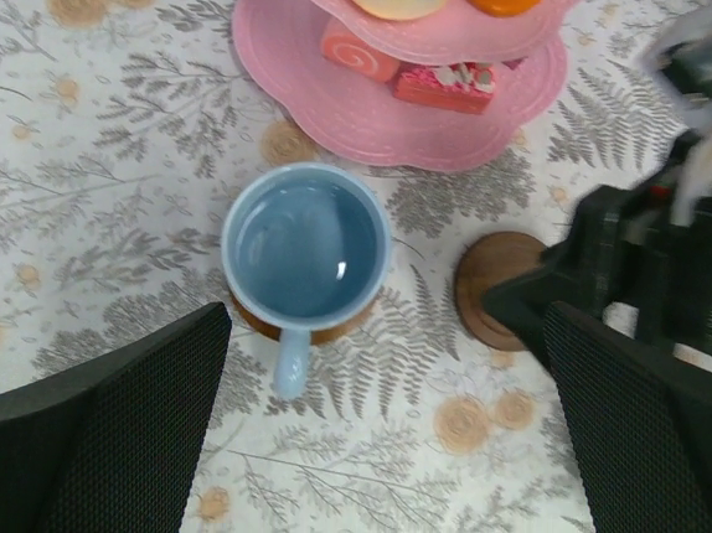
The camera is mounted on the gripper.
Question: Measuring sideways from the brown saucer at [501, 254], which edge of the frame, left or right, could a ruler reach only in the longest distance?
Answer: Left

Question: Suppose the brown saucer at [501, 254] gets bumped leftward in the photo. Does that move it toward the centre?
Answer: Yes

